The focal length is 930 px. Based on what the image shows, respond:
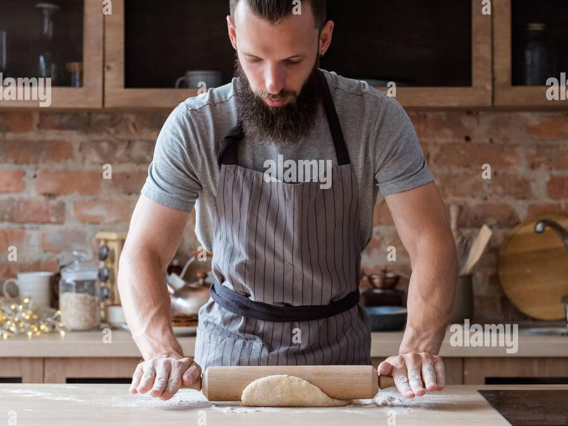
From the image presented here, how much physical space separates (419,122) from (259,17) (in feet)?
5.05

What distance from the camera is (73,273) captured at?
9.45 ft

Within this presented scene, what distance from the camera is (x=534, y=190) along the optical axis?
124 inches

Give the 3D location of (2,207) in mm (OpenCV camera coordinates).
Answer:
(-960, -19, 3184)

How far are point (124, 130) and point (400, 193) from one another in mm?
1531

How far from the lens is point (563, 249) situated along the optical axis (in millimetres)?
3080

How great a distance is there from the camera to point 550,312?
121 inches

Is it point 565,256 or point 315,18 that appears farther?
point 565,256

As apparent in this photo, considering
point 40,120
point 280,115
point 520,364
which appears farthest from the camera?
point 40,120

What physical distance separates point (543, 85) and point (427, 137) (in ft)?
1.51

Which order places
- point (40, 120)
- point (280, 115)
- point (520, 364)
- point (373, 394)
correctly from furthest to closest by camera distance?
point (40, 120) → point (520, 364) → point (280, 115) → point (373, 394)

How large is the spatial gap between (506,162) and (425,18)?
0.61 metres

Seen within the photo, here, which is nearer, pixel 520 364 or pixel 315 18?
pixel 315 18

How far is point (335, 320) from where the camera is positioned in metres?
1.91

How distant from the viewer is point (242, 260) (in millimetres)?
1897

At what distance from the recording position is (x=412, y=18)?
2.88m

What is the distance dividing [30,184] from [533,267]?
1.72 m

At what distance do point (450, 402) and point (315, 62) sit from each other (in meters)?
0.73

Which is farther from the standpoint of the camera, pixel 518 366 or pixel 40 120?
pixel 40 120

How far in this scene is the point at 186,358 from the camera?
5.27 ft

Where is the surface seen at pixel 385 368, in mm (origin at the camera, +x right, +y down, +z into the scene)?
(178, 271, 1625)

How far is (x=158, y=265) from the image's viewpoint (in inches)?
72.5

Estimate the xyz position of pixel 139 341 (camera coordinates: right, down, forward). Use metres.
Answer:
(-0.27, 0.24, 1.73)
